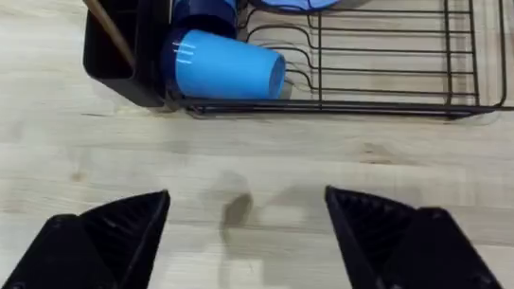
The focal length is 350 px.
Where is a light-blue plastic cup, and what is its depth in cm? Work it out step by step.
Pixel: (216, 67)
Edge pixels: (162, 61), (285, 70)
Span in pixels = √((285 − 162)² + (70 − 61)²) = 123 px
True span ≈ 13.1 cm
Distance = focal length × true span / span in pixels = 350 × 13.1 / 123 = 37.3 cm
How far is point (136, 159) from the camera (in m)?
0.450
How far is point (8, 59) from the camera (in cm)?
48.0
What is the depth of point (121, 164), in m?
0.450
